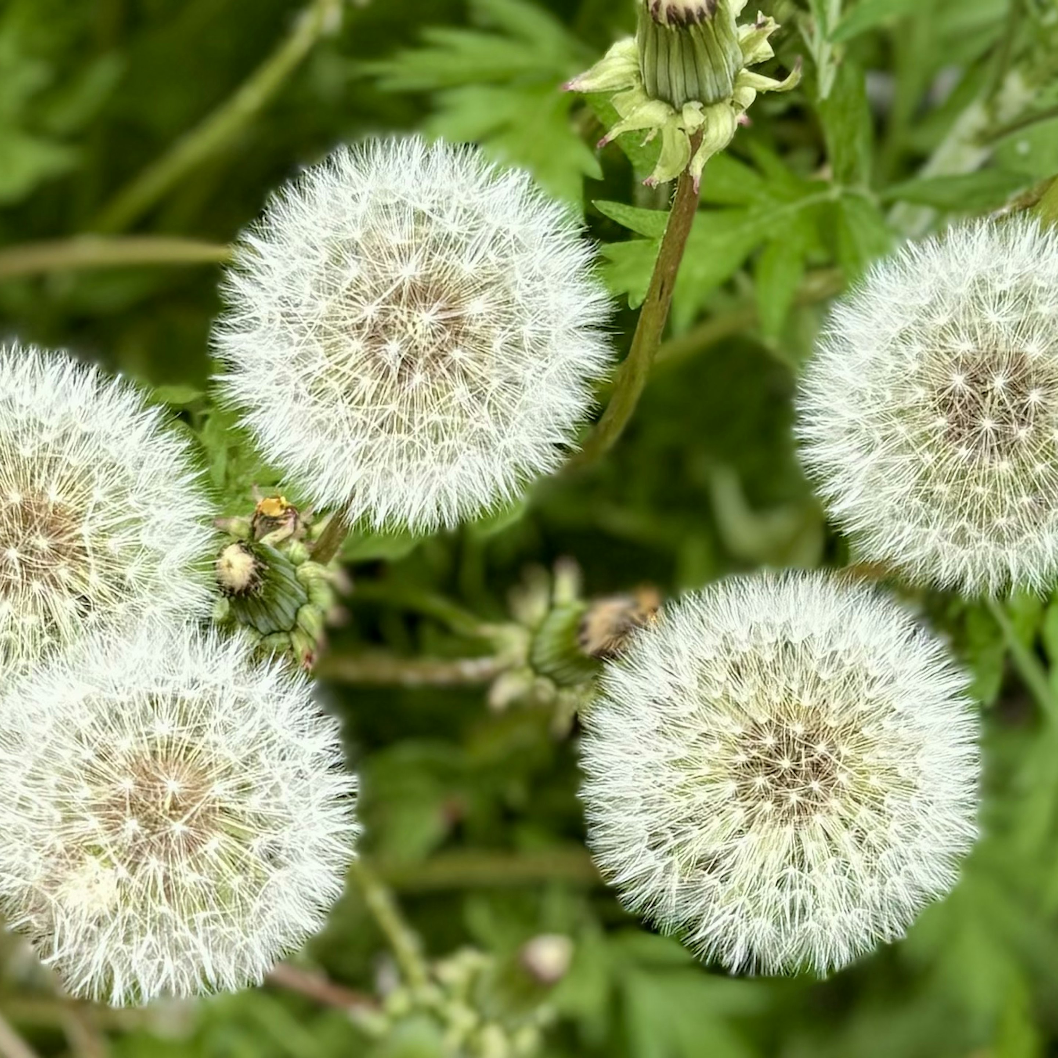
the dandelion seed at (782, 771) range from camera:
23.1 centimeters
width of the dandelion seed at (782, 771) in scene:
4.5 centimeters
